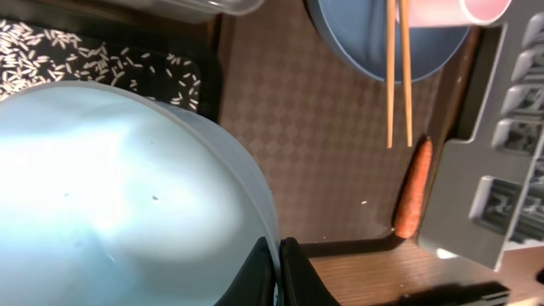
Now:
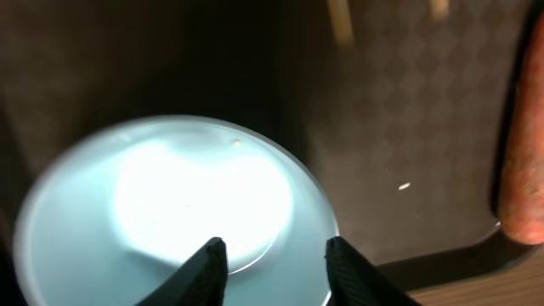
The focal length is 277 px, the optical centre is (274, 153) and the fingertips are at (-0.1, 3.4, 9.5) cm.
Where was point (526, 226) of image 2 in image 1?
[404, 228]
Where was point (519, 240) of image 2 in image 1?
[400, 235]
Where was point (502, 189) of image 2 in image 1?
[398, 212]
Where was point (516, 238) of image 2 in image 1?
[399, 234]
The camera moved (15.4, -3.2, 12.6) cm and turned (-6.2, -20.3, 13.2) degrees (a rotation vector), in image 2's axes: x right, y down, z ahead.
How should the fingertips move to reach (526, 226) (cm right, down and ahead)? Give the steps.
Same point in image 1: (404, 228)
Lens distortion: small
Corrected for the turn = (404, 228) rotated by (6.2, 20.3, -13.2) degrees = (566, 161)
Shift in y = 161 - 226 = -65 px
Pixels from centre = 161 - 153 = 8 px
Depth = (focal length * move down - pixels from centre * move ahead) / shift = (277 * (-3.2) - 8 * 12.6) / (-65) = (-886.4 - 100.8) / (-65) = -987.2 / (-65) = 15.2 cm
Right of the camera ~ 14.0 cm
Down from the camera ~ 4.0 cm
Offset = (right, down, depth) - fingertips = (14.0, 4.0, 15.2) - (-0.1, 3.4, 9.5) = (14.1, 0.6, 5.7) cm
Would the fingertips close on that exact spot? no
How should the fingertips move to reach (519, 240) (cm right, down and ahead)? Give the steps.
Same point in image 1: (400, 235)
Lens distortion: small
Corrected for the turn = (400, 235) rotated by (6.2, 20.3, -13.2) degrees = (561, 170)
Shift in y = 170 - 240 = -70 px
Pixels from centre = 170 - 153 = 17 px
Depth = (focal length * move down - pixels from centre * move ahead) / shift = (277 * (-3.2) - 17 * 12.6) / (-70) = (-886.4 - 214.2) / (-70) = -1100.6 / (-70) = 15.7 cm
Right of the camera ~ 14.1 cm
Down from the camera ~ 5.0 cm
Offset = (right, down, depth) - fingertips = (14.1, 5.0, 15.7) - (-0.1, 3.4, 9.5) = (14.2, 1.6, 6.2) cm
Would the fingertips close on that exact spot? no
